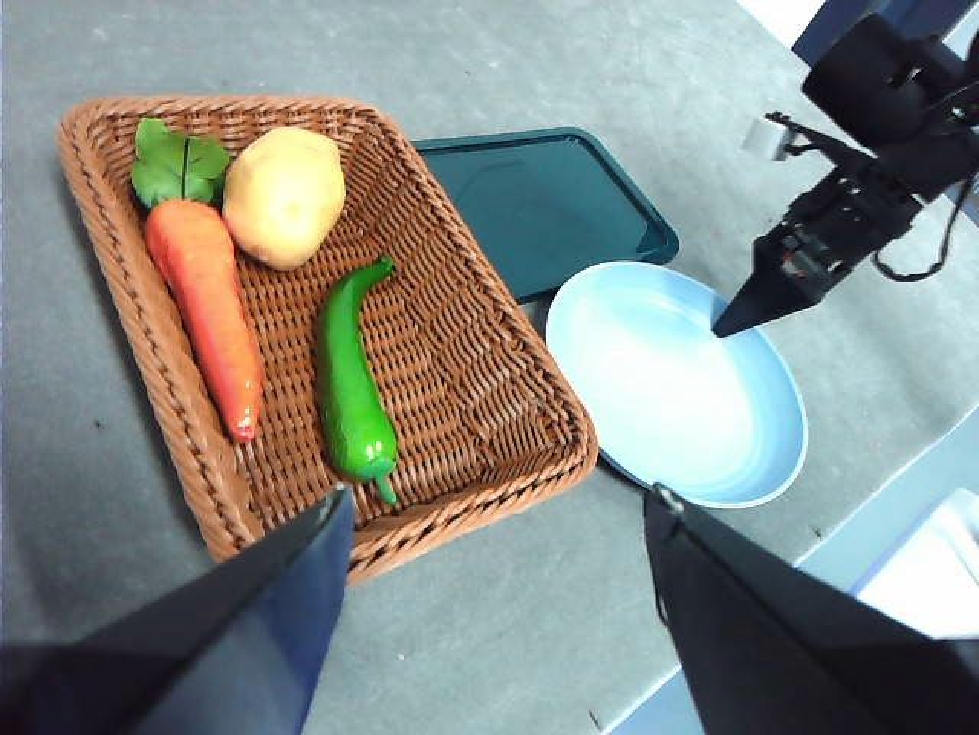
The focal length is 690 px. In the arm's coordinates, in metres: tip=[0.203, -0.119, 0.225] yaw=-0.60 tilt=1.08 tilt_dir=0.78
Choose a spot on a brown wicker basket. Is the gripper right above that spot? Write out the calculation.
Brown wicker basket: pixel (507, 403)
Going straight down, the gripper lands: below the picture
Error right in the picture ≈ 0.068 m
Error up in the picture ≈ 0.168 m
Picture right, in the arm's axes = (cos(yaw), sin(yaw)) = (cos(-0.60), sin(-0.60)) = (0.825, -0.565)
Picture up, in the arm's axes = (-sin(yaw), cos(yaw)) = (0.565, 0.825)
Move = error right · picture right + error up · picture up = 0.068 · (0.825, -0.565) + 0.168 · (0.565, 0.825) = (0.151, 0.100) m
Target = tip + move = (0.203, -0.119) + (0.151, 0.100) = (0.354, -0.019) m
Distance to move = √(0.151² + 0.100²) = 0.181 m
Lined up (within 0.02 m)? 0.181 ≥ 0.02, so no
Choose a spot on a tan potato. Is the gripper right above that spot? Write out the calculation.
Tan potato: pixel (285, 193)
Going straight down, the gripper lands: below the picture
Error right in the picture ≈ -0.071 m
Error up in the picture ≈ 0.241 m
Picture right, in the arm's axes = (cos(yaw), sin(yaw)) = (cos(-0.60), sin(-0.60)) = (0.825, -0.565)
Picture up, in the arm's axes = (-sin(yaw), cos(yaw)) = (0.565, 0.825)
Move = error right · picture right + error up · picture up = -0.071 · (0.825, -0.565) + 0.241 · (0.565, 0.825) = (0.078, 0.239) m
Target = tip + move = (0.203, -0.119) + (0.078, 0.239) = (0.281, 0.120) m
Distance to move = √(0.078² + 0.239²) = 0.251 m
Lined up (within 0.02 m)? 0.251 ≥ 0.02, so no
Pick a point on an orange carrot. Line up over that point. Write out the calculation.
Orange carrot: pixel (205, 310)
Going straight down, the gripper lands: below the picture
Error right in the picture ≈ -0.093 m
Error up in the picture ≈ 0.171 m
Picture right, in the arm's axes = (cos(yaw), sin(yaw)) = (cos(-0.60), sin(-0.60)) = (0.825, -0.565)
Picture up, in the arm's axes = (-sin(yaw), cos(yaw)) = (0.565, 0.825)
Move = error right · picture right + error up · picture up = -0.093 · (0.825, -0.565) + 0.171 · (0.565, 0.825) = (0.020, 0.194) m
Target = tip + move = (0.203, -0.119) + (0.020, 0.194) = (0.223, 0.075) m
Distance to move = √(0.020² + 0.194²) = 0.195 m
Lined up already (within 0.02 m)? 0.195 ≥ 0.02, so no
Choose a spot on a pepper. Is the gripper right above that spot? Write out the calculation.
Pepper: pixel (349, 392)
Going straight down, the gripper lands: below the picture
Error right in the picture ≈ -0.019 m
Error up in the picture ≈ 0.145 m
Picture right, in the arm's axes = (cos(yaw), sin(yaw)) = (cos(-0.60), sin(-0.60)) = (0.825, -0.565)
Picture up, in the arm's axes = (-sin(yaw), cos(yaw)) = (0.565, 0.825)
Move = error right · picture right + error up · picture up = -0.019 · (0.825, -0.565) + 0.145 · (0.565, 0.825) = (0.066, 0.130) m
Target = tip + move = (0.203, -0.119) + (0.066, 0.130) = (0.269, 0.011) m
Distance to move = √(0.066² + 0.130²) = 0.146 m
Lined up (within 0.02 m)? 0.146 ≥ 0.02, so no
